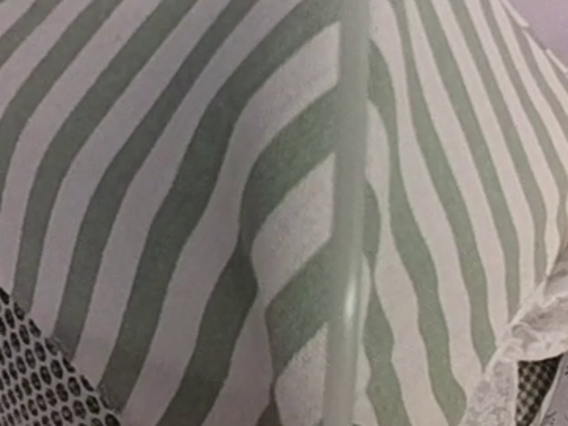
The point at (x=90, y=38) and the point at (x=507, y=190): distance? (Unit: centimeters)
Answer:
The segment joining the point at (x=90, y=38) and the point at (x=507, y=190) has a length of 11.5 centimeters.
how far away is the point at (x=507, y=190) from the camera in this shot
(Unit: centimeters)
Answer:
From the lens, the point at (x=507, y=190) is about 13.1 centimeters away.
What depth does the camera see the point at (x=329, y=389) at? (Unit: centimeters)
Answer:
The estimated depth of the point at (x=329, y=389) from the camera is 8.0 centimeters.
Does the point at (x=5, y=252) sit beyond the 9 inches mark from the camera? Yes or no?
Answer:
No.
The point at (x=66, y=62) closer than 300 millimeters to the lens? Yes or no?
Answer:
Yes.
